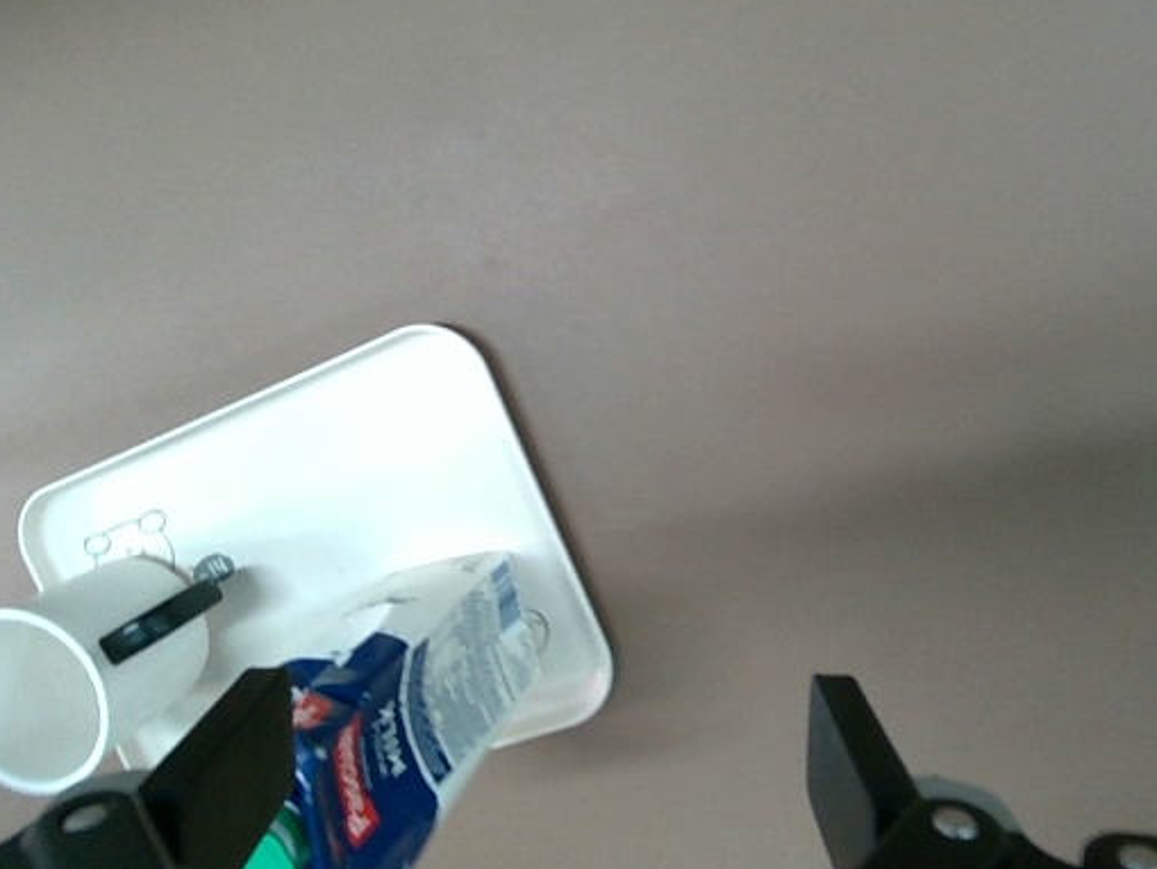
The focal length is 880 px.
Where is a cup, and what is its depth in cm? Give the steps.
Location: (53, 679)
Opposite edges: (55, 585), (116, 745)
Apparent size = √((116 - 55)² + (745 - 585)²) = 171 px
Real size ≈ 8.7 cm
Depth = focal length × real size / apparent size = 880 × 8.7 / 171 = 44.8 cm
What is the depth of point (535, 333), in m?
0.43
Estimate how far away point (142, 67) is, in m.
0.46
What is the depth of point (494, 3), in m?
0.41
